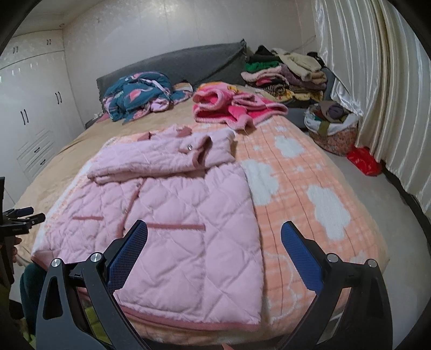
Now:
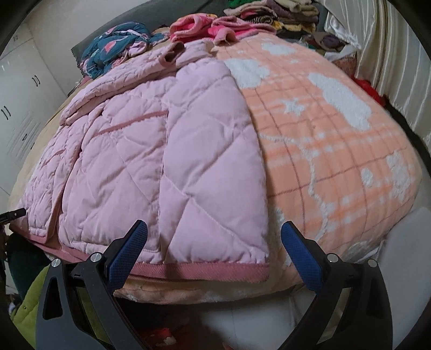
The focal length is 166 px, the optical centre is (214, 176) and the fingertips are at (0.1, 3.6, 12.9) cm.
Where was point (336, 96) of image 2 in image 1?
[325, 210]
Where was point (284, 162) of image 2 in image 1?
[275, 271]
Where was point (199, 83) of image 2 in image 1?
[228, 206]
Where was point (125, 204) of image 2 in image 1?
[182, 291]
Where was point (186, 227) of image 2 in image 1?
[221, 307]
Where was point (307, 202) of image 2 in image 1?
[285, 293]
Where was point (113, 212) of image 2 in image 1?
[173, 295]
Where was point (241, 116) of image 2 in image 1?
[255, 245]
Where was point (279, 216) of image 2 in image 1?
[268, 300]
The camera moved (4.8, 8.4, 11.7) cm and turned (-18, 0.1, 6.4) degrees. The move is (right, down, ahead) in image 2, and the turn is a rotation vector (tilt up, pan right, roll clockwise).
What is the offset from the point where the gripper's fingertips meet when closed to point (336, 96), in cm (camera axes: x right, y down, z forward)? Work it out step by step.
Same point in image 1: (325, 210)
Lens distortion: too large to triangulate
Estimated depth: about 19.2 cm
Right of the camera: about 20.1 cm
Down from the camera: about -13.2 cm
Offset = (right, down, depth) - fingertips = (20.1, -13.2, 19.2) - (0.1, 3.6, 12.9) = (20.0, -16.8, 6.3) cm
Would closing now pinch that exact spot? no
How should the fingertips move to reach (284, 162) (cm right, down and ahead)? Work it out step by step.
Same point in image 1: (275, 271)
Lens distortion: too large to triangulate
Estimated depth: about 15.5 cm
Right of the camera: about 7.0 cm
Down from the camera: about -1.4 cm
Offset = (right, down, depth) - fingertips = (7.0, -1.4, 15.5) - (0.1, 3.6, 12.9) = (6.9, -5.0, 2.6) cm
Would closing now pinch that exact spot? no
